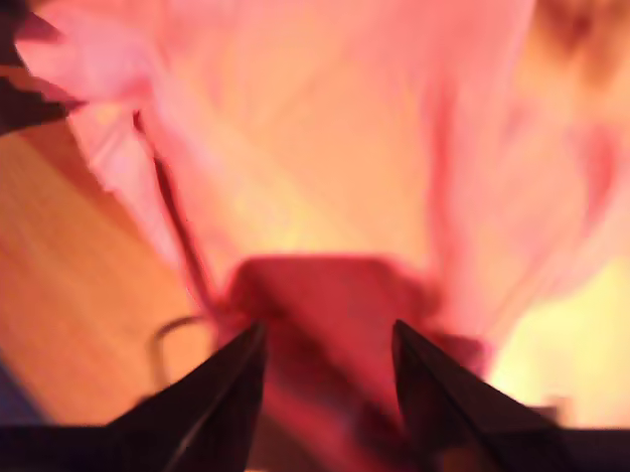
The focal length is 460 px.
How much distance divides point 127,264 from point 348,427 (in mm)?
138

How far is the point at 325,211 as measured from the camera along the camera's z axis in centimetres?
22.5

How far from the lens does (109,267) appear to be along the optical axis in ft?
0.796

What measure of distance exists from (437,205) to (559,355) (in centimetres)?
8.2

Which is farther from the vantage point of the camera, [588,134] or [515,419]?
[588,134]

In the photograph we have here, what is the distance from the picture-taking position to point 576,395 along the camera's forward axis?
18.8cm

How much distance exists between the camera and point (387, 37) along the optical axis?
23.8 centimetres

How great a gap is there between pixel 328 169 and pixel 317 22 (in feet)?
0.273

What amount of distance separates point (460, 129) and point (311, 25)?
0.098 m

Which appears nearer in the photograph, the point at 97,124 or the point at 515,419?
the point at 515,419

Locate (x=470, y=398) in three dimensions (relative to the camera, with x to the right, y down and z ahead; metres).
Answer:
(0.030, 0.031, 0.087)

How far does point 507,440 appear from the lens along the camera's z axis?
68mm

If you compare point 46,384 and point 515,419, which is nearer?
point 515,419

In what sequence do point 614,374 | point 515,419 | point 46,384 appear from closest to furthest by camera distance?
point 515,419, point 614,374, point 46,384

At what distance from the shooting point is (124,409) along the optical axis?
22.4cm

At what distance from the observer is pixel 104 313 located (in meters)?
0.237

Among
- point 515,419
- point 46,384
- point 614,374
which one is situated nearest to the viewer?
point 515,419

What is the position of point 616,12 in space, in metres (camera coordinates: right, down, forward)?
(0.144, -0.107, 0.217)

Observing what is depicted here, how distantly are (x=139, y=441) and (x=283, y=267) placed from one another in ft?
0.528

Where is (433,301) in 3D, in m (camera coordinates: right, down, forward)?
(0.053, 0.030, 0.206)

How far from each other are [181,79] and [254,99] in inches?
1.73

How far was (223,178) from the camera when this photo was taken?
0.239 meters

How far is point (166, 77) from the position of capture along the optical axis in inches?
10.07
